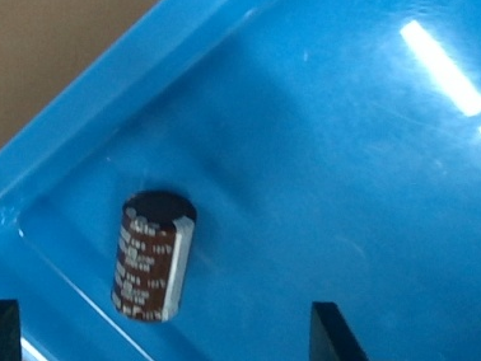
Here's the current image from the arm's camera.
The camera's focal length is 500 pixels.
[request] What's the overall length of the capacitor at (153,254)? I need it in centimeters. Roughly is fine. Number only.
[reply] 5
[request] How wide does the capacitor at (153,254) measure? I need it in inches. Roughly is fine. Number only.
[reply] 1
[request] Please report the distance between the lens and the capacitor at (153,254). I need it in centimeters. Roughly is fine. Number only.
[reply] 19
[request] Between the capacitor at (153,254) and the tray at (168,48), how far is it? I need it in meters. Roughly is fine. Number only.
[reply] 0.08
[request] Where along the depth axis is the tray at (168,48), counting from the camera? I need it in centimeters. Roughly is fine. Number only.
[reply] 15
